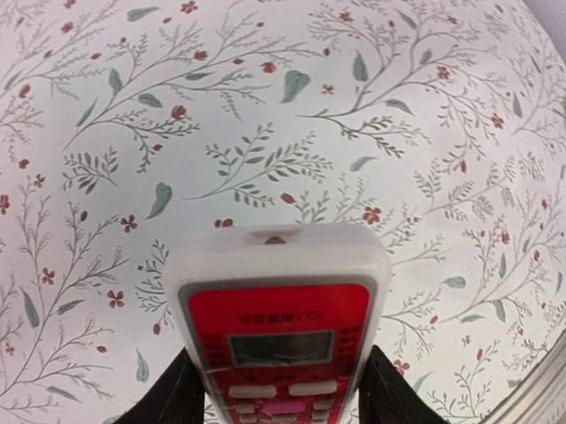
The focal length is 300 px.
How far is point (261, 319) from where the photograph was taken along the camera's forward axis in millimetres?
64

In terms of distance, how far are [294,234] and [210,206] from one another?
0.14 metres

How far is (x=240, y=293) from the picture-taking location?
0.06 meters

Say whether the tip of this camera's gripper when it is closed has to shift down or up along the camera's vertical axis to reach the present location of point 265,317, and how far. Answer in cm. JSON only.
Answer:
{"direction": "up", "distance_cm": 2.8}

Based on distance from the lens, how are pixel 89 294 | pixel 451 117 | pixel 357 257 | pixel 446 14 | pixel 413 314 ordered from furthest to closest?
1. pixel 446 14
2. pixel 451 117
3. pixel 413 314
4. pixel 89 294
5. pixel 357 257

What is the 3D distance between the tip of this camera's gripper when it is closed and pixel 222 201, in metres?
0.13

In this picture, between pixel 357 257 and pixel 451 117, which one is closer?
pixel 357 257

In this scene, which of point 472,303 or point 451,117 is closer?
point 472,303

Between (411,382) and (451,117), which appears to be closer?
(411,382)

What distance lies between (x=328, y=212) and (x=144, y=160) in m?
0.14

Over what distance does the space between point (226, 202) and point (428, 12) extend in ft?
0.94

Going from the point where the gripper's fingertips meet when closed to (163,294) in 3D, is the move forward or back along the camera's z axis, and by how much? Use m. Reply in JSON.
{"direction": "forward", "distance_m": 0.096}

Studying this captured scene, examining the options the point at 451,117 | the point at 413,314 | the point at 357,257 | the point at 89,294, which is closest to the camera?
the point at 357,257

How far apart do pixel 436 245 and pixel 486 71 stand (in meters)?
0.20

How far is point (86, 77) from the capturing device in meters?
0.20

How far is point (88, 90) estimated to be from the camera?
0.20 meters

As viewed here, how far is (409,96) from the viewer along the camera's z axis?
9.05 inches

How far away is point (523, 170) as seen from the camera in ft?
0.78

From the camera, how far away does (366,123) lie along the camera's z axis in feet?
0.72

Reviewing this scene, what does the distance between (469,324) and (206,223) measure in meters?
0.23

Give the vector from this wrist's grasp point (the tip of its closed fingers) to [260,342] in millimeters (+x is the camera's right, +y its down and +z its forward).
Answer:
(-5, -20, -25)

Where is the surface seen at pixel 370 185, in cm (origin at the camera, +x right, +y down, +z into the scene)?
(6.6, -1.6, 21.4)

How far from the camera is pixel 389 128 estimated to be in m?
0.22

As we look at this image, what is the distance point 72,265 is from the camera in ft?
0.60

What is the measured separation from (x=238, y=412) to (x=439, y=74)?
296 millimetres

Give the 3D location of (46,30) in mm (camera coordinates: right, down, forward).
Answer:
(-236, -179, 204)

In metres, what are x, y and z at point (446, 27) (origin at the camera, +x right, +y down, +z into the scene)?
(0.178, -0.193, 0.251)
